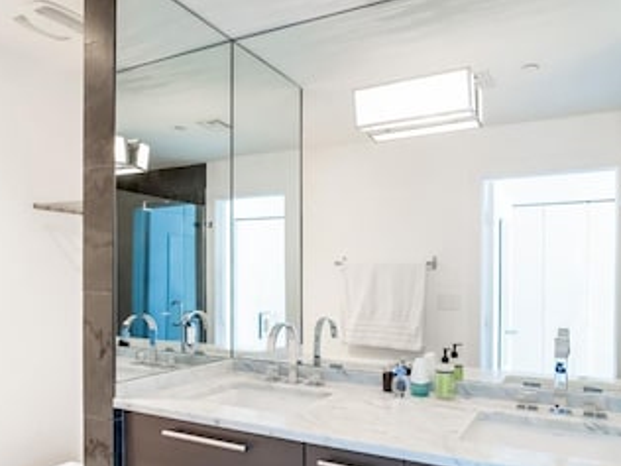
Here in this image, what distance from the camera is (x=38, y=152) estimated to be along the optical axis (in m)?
2.57

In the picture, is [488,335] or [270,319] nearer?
[488,335]

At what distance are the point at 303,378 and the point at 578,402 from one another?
1106 millimetres

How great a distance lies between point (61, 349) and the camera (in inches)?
103

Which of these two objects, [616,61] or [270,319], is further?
[270,319]

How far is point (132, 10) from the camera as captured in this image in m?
1.88

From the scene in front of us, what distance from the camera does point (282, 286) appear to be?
7.85 ft

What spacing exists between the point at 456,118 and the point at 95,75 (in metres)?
1.37

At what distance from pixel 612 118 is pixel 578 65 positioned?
24 centimetres

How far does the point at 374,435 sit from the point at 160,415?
755 millimetres

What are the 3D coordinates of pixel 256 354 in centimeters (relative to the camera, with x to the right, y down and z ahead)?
(-25, 60, 231)

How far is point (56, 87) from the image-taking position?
2690 millimetres

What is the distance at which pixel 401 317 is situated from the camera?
82.7 inches

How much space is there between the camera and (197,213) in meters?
2.34

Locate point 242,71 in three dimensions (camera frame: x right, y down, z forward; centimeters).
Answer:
(-31, -76, 242)

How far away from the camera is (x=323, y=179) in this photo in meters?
2.37

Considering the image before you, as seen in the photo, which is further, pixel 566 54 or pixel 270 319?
pixel 270 319

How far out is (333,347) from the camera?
225cm

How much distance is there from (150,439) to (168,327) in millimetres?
518

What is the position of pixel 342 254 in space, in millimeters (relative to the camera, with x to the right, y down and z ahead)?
(171, 117, 2289)

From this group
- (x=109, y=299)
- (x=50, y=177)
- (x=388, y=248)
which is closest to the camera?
(x=109, y=299)

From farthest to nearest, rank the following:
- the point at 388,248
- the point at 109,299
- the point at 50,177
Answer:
the point at 50,177 → the point at 388,248 → the point at 109,299

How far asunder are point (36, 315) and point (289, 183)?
1.43 metres
